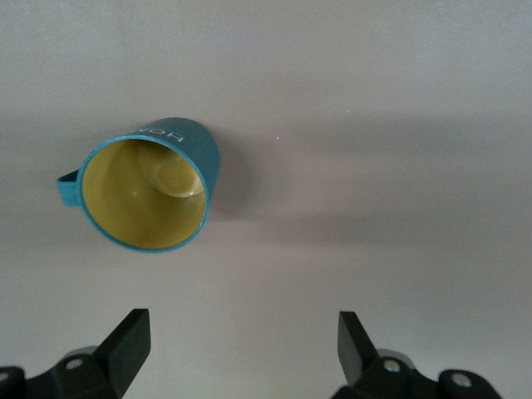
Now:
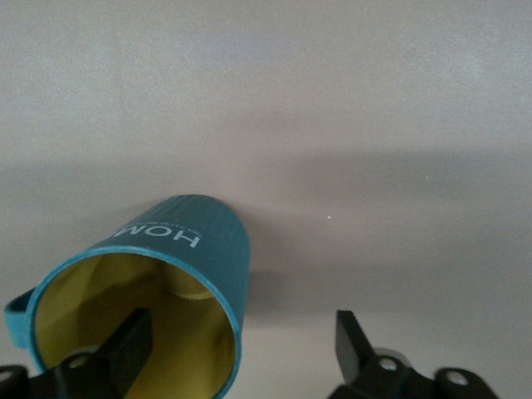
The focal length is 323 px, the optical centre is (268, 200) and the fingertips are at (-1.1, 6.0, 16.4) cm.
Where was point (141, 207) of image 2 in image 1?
[139, 125]
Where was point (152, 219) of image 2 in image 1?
[151, 126]
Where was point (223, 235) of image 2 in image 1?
[199, 140]
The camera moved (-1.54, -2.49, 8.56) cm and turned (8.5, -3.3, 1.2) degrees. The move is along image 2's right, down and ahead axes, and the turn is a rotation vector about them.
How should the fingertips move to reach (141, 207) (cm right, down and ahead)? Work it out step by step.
Same point in image 1: (139, 125)
Lens distortion: small
With the camera's turn undone = (139, 125) rotated by (-8.5, 3.3, -1.2) degrees = (162, 178)
Shift in y = 178 - 207 = -29 px
Pixels from centre = 178 - 200 = -22 px
Depth = (focal length * move down - pixels from centre * move ahead) / shift = (323 * (-2.49) - (-22) * 8.56) / (-29) = (-804.27 - (-188.32)) / (-29) = -615.95 / (-29) = 21.2 cm
Right of the camera = (x - centre x) * depth / focal length = (141 - 268) * 21.2 / 323 = -8.3 cm
Down from the camera = (y - centre y) * depth / focal length = (207 - 200) * 21.2 / 323 = 0.5 cm
Offset = (right, down, depth) - fingertips = (-8.3, 0.5, 21.2) - (-1.1, 6.0, 16.4) = (-7.2, -5.5, 4.8) cm
Is that point where the fingertips would close? no
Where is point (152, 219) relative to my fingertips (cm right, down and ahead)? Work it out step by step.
Same point in image 1: (151, 126)
Lens distortion: small
With the camera's turn undone = (151, 126) rotated by (-8.5, 3.3, -1.2) degrees = (173, 178)
Shift in y = 178 - 219 = -41 px
Pixels from centre = 178 - 200 = -22 px
Depth = (focal length * move down - pixels from centre * move ahead) / shift = (323 * (-2.49) - (-22) * 8.56) / (-41) = (-804.27 - (-188.32)) / (-41) = -615.95 / (-41) = 15.0 cm
Right of the camera = (x - centre x) * depth / focal length = (152 - 268) * 15.0 / 323 = -5.4 cm
Down from the camera = (y - centre y) * depth / focal length = (219 - 200) * 15.0 / 323 = 0.9 cm
Offset = (right, down, depth) - fingertips = (-5.4, 0.9, 15.0) - (-1.1, 6.0, 16.4) = (-4.3, -5.1, -1.4) cm
Is that point where the fingertips would close? no
